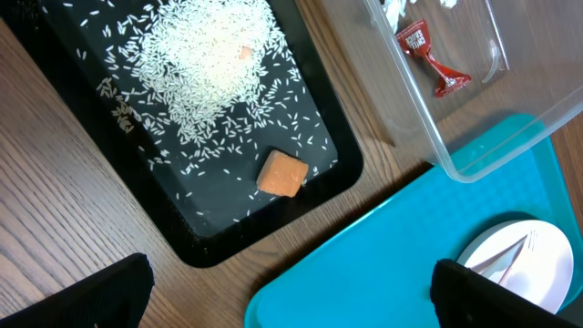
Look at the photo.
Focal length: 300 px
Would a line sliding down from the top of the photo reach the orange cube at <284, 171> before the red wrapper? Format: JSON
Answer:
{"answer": "no"}
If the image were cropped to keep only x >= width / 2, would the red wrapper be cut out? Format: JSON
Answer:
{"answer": "no"}
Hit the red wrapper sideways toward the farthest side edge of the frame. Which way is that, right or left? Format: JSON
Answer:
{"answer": "left"}
